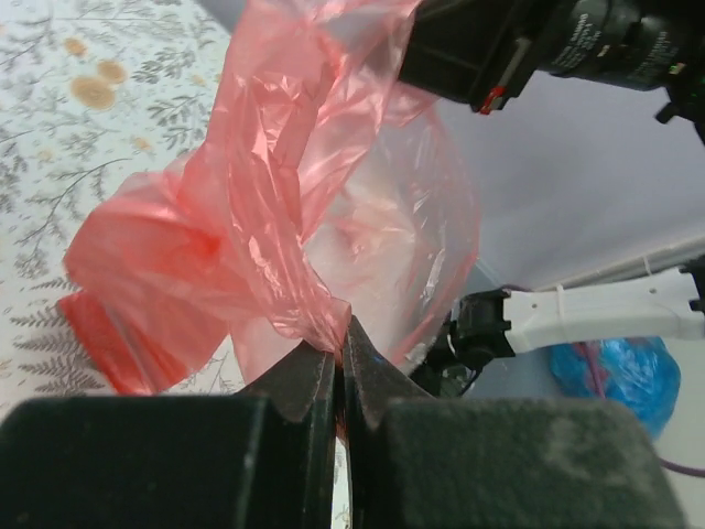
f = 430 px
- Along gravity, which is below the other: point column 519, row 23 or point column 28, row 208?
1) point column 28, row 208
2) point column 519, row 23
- 1)
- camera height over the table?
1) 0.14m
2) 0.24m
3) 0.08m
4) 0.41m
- 4)
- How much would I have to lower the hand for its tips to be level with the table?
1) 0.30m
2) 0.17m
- 1)
